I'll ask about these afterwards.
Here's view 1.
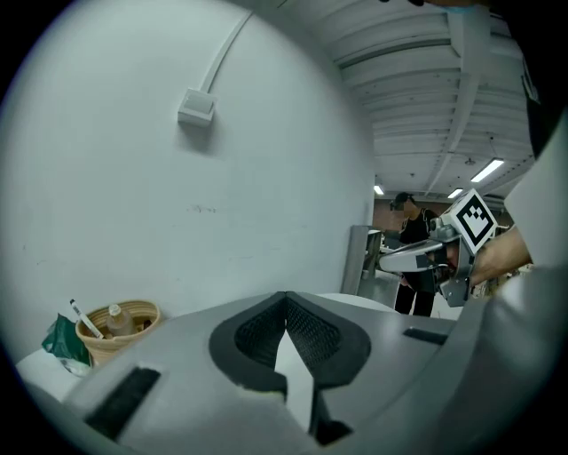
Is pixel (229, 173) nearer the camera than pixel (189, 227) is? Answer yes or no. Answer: no
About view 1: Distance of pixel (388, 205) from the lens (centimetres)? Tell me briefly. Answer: Close to 432.5 cm.
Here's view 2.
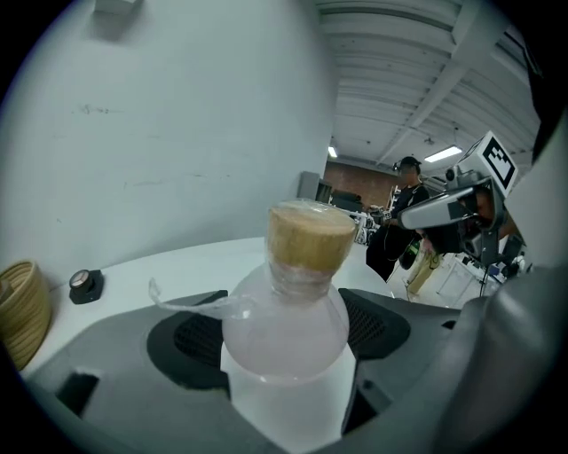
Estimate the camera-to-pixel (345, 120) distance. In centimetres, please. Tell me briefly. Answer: I'd say 226.3 cm.
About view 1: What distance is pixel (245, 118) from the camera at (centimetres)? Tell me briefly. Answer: Maybe 36.4 cm.
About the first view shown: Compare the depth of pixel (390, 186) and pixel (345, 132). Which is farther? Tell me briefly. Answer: Pixel (390, 186) is the more distant one.
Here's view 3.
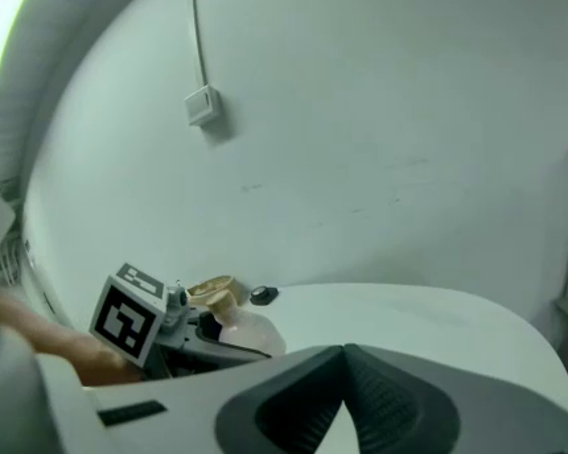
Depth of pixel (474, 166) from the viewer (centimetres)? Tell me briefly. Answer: Looks like 36.3 cm.
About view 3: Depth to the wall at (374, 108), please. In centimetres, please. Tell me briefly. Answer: Estimated at 42.3 cm.
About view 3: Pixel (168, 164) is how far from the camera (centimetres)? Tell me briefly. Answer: Estimated at 65.2 cm.
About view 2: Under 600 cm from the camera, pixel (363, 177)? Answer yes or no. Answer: yes
